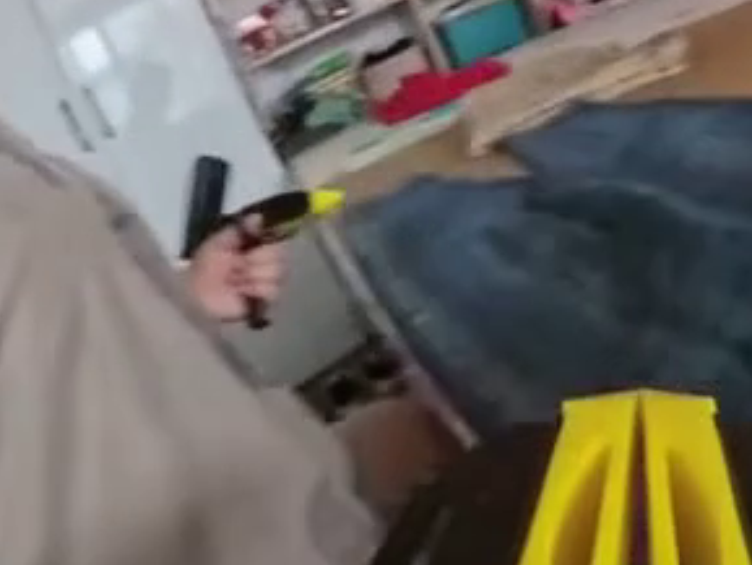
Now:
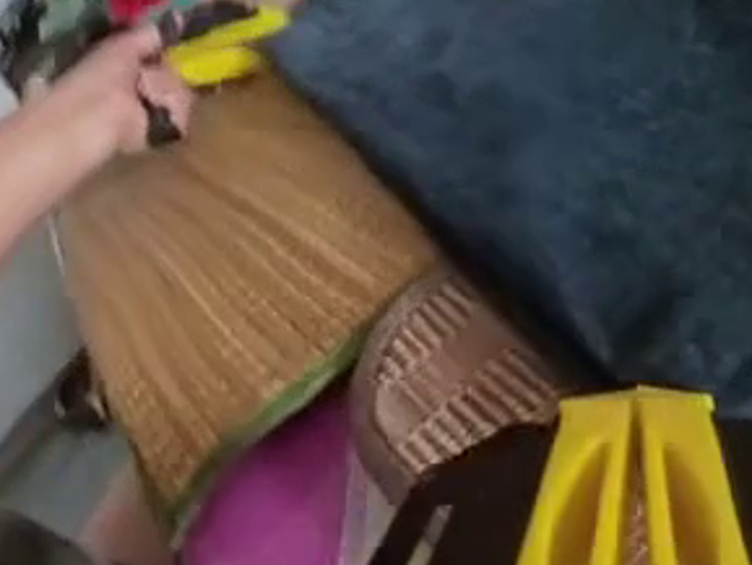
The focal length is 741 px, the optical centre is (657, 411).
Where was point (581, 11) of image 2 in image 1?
[723, 127]
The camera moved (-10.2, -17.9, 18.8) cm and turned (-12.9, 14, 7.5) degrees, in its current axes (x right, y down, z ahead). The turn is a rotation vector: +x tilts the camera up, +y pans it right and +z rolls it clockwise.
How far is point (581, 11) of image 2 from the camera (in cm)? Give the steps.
Match in image 1: (723, 127)
Lens distortion: too large to triangulate
Depth by eye ≈ 46.9 cm
